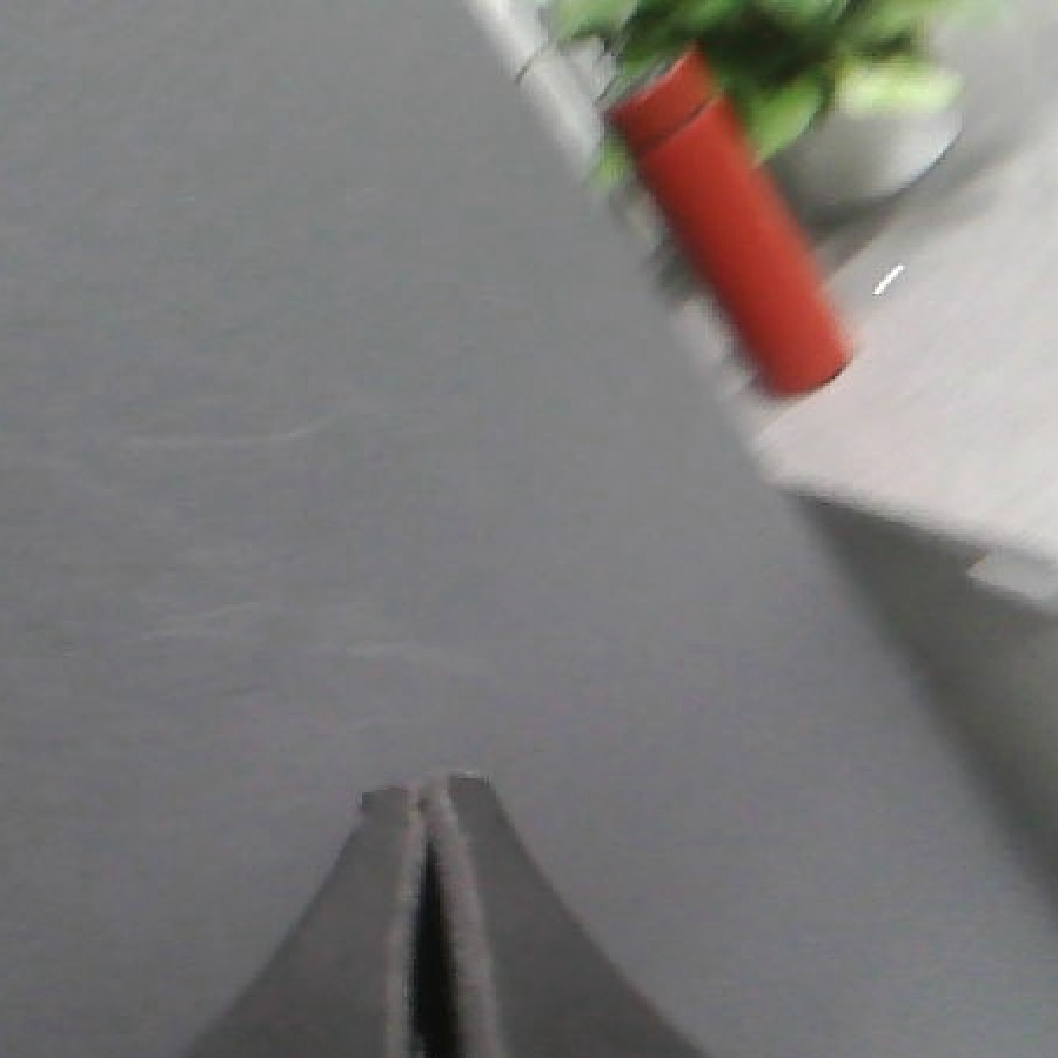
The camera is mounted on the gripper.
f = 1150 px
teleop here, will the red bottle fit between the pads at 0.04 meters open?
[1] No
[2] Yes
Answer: 1
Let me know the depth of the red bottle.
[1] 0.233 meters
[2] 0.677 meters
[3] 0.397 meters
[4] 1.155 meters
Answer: 2
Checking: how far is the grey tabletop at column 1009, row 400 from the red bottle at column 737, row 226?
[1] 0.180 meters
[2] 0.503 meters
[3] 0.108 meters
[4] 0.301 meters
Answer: 1
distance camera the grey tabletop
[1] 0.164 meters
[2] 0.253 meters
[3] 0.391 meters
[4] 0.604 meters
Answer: 4
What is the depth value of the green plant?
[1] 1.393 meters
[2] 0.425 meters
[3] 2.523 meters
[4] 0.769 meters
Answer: 4
